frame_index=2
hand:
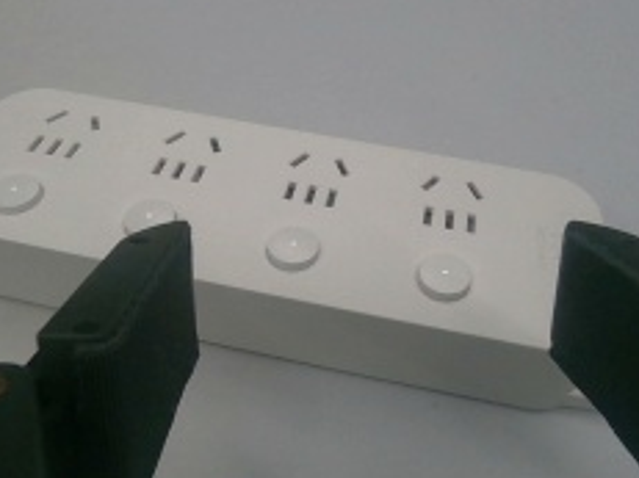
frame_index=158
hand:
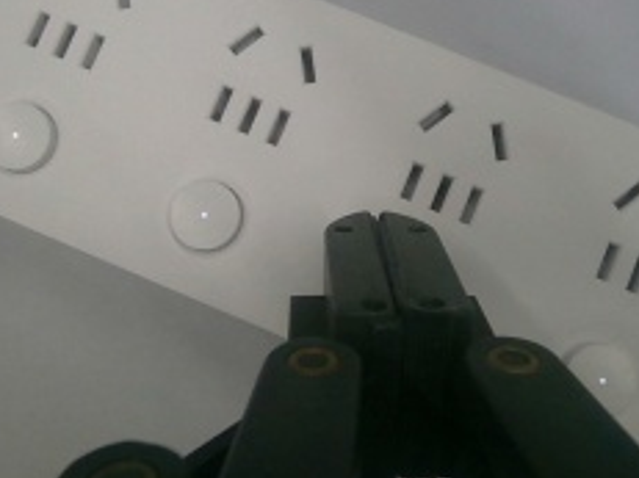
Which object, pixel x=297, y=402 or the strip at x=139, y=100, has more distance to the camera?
strip at x=139, y=100
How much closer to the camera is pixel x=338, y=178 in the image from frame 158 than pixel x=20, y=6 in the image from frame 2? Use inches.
7.2
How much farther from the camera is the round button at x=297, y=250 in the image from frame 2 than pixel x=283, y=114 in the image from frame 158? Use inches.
1.7
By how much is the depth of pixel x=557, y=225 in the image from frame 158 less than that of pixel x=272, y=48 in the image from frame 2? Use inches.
6.7
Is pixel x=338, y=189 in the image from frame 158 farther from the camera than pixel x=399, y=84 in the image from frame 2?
No.
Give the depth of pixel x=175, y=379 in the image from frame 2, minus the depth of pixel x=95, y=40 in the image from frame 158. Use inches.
-1.5
